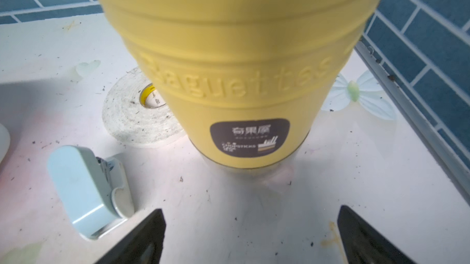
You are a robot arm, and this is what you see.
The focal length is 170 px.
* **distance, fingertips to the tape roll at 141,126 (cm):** 15.1
